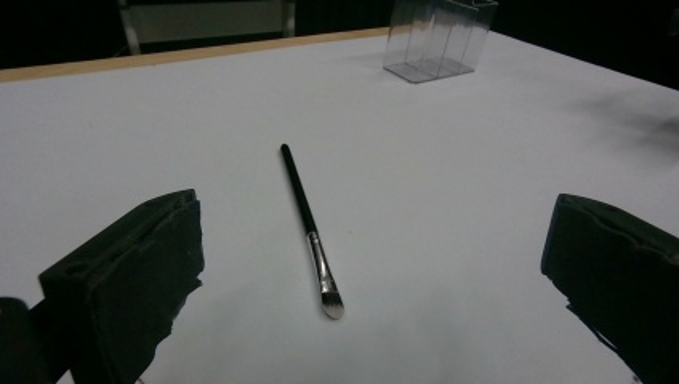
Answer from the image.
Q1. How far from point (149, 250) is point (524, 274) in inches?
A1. 8.0 in

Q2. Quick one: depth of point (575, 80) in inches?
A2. 19.3 in

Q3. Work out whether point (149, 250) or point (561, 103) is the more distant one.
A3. point (561, 103)

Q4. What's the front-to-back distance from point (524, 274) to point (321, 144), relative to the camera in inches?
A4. 3.5 in

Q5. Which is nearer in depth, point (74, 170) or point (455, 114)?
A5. point (74, 170)

